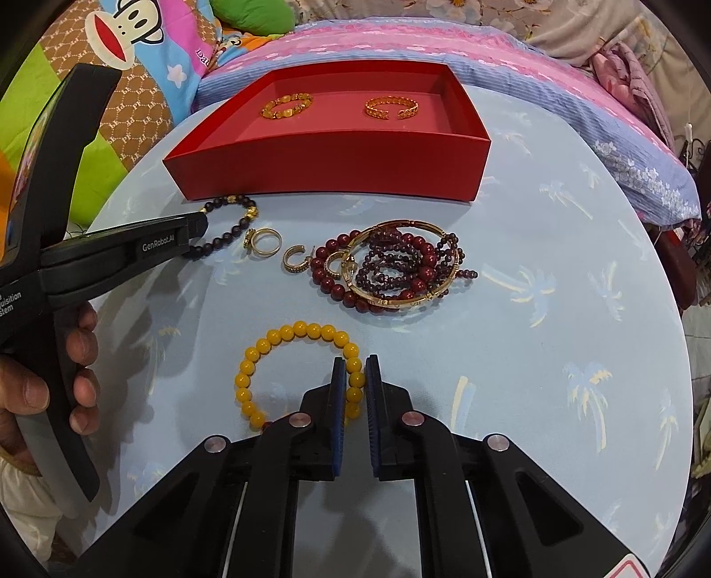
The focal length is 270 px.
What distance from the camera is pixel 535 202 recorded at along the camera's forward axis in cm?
17.2

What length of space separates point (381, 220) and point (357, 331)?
0.075m

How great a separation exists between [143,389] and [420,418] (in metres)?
0.162

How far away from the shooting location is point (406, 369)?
0.126 metres

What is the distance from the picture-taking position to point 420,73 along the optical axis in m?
0.258

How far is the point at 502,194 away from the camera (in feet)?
0.583

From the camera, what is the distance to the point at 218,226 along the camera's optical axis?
184mm

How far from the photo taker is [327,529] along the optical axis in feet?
0.299

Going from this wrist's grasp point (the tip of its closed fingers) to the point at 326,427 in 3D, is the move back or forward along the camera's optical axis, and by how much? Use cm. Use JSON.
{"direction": "back", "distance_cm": 5.5}

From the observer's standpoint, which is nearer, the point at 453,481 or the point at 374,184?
the point at 453,481

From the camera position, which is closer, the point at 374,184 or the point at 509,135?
the point at 374,184

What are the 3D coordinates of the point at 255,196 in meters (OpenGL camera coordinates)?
(-0.079, 0.080, -0.194)

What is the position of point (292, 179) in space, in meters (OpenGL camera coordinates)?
(-0.045, 0.083, -0.176)

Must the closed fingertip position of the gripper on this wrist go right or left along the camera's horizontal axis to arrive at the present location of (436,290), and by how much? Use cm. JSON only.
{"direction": "right", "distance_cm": 3.8}

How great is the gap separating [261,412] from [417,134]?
0.168 meters

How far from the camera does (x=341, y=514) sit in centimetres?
9.5

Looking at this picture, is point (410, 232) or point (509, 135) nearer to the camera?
point (410, 232)

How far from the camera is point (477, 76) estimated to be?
1.026ft

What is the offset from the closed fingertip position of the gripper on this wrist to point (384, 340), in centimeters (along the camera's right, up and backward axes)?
(1.2, 1.6, -0.5)

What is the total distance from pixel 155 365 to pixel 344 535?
14.3 cm

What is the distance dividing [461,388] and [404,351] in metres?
0.034

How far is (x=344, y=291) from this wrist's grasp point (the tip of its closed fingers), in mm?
45

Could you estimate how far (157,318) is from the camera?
15.1 cm

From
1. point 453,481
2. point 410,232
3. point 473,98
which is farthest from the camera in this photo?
point 473,98

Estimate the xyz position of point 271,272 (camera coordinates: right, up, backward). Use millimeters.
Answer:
(-51, 16, -159)

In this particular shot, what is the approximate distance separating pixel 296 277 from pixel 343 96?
11.09 inches

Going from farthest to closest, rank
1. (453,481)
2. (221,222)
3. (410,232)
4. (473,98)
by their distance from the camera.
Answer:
(473,98) → (221,222) → (410,232) → (453,481)
